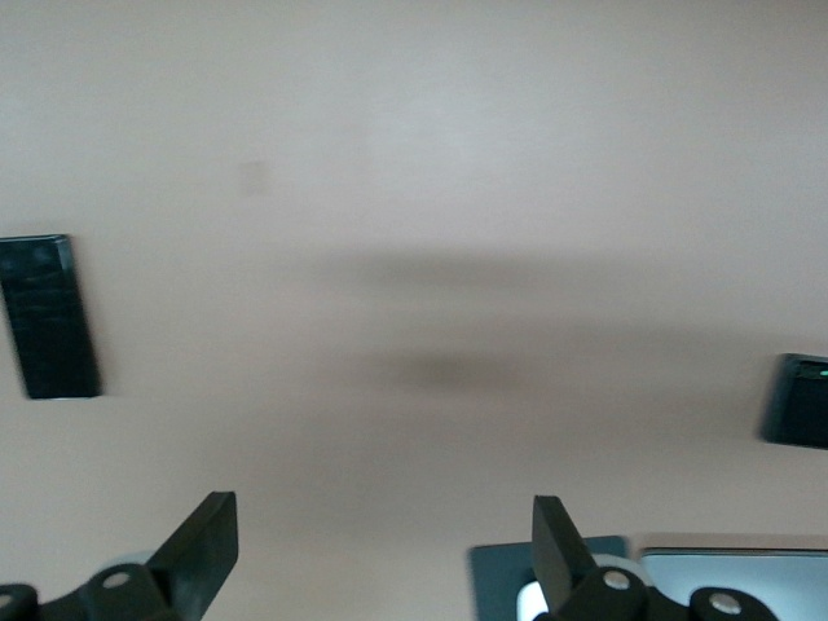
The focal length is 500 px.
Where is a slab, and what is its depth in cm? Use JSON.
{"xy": [48, 333], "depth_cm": 47.1}
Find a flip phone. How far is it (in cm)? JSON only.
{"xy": [797, 403], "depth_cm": 45.3}
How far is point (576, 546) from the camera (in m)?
0.118
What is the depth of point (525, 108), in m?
0.405
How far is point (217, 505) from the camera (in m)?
0.139
